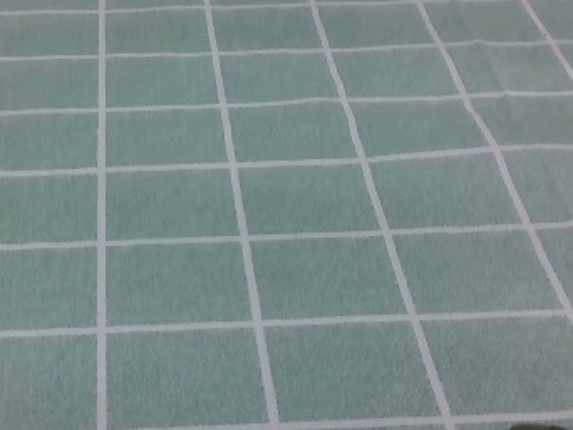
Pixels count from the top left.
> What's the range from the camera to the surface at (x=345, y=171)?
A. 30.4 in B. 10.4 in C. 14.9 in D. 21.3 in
C
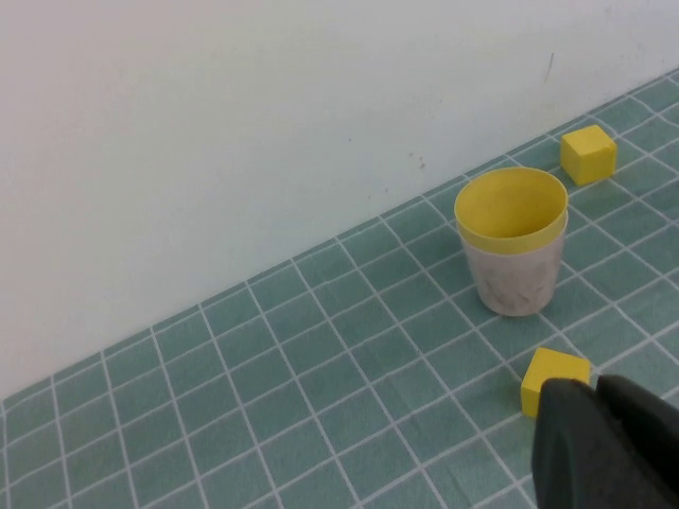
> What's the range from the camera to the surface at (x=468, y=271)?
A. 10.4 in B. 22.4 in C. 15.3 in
B
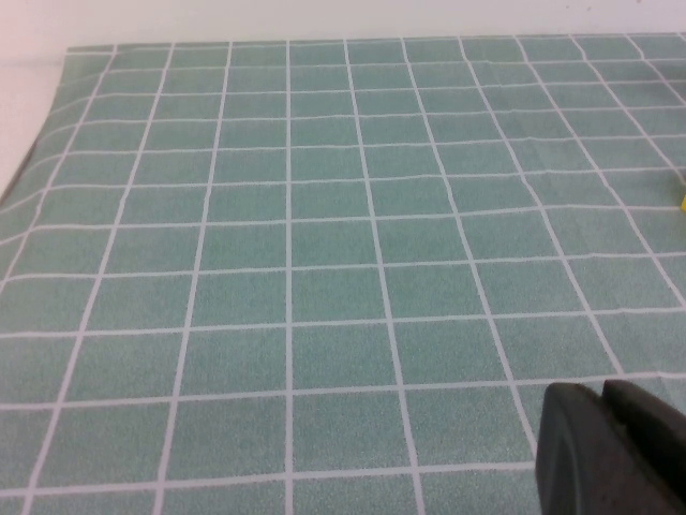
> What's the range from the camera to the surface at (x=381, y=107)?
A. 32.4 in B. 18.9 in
B
